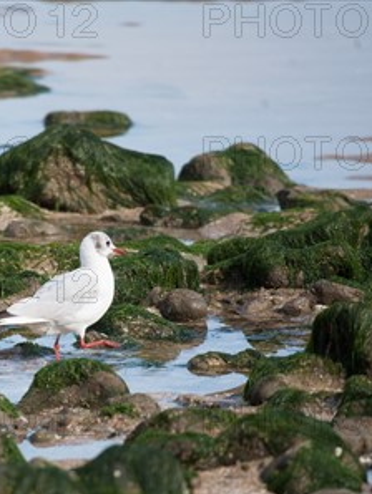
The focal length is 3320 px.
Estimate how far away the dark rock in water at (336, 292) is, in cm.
2350.0
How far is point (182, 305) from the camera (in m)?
22.953
